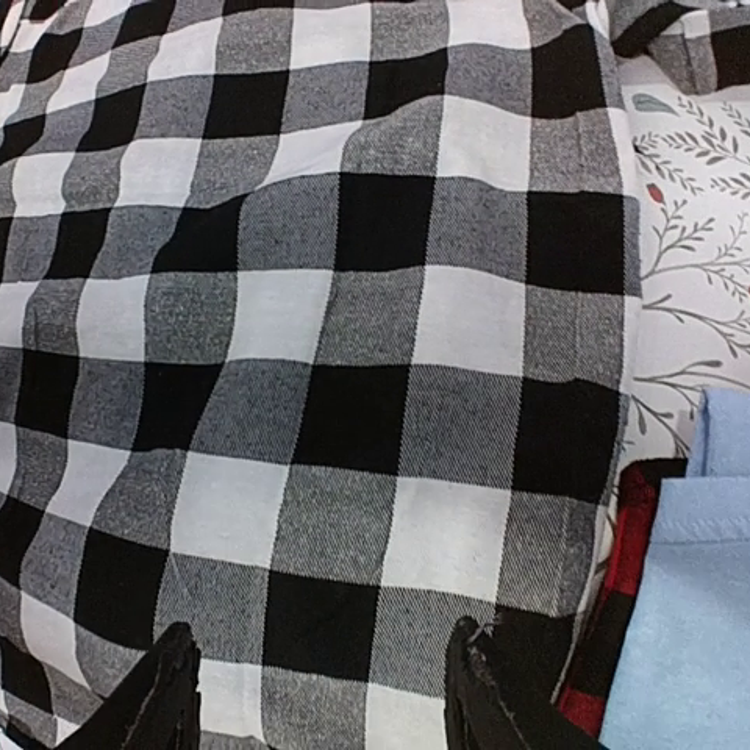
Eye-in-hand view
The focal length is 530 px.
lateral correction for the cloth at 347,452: right
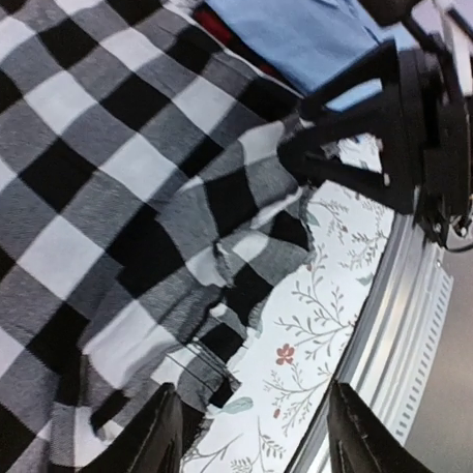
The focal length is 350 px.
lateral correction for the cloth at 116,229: left
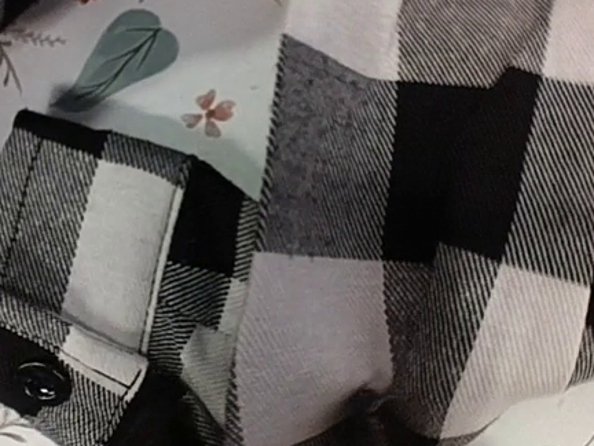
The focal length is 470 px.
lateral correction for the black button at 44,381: left
